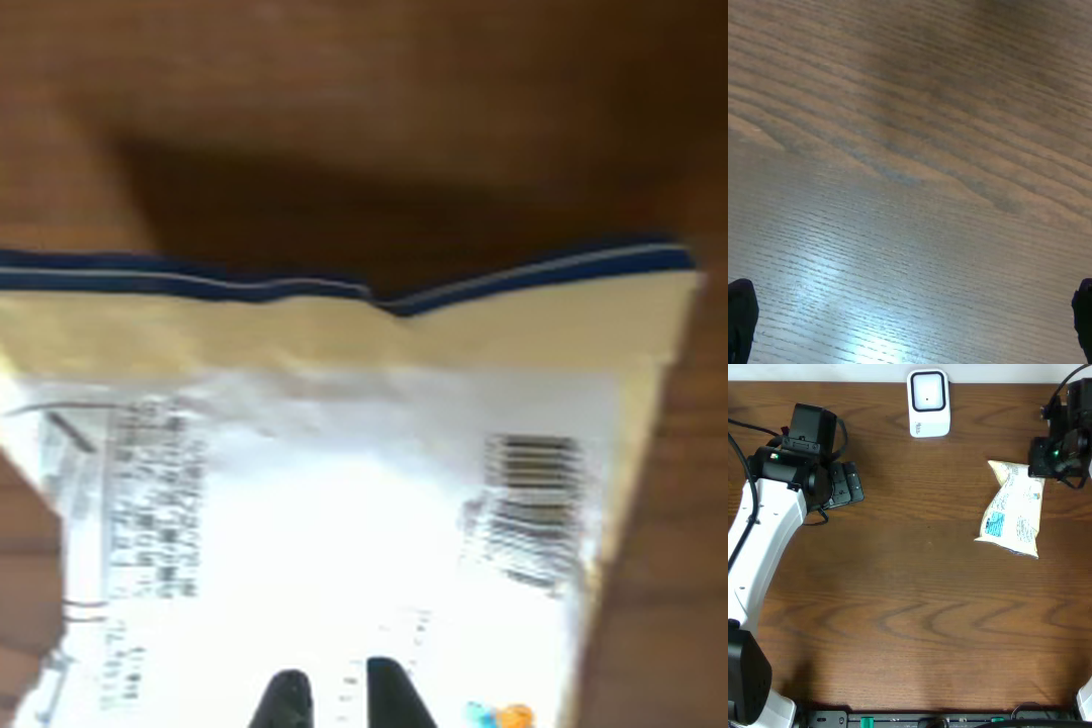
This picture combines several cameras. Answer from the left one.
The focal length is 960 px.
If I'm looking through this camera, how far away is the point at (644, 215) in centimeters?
19.8 cm.
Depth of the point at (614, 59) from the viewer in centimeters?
19.7 cm.
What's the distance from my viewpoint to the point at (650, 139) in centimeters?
19.7 cm.
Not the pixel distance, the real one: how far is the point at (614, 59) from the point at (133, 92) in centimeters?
10.2 cm.
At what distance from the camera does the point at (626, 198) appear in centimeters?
19.8 cm.
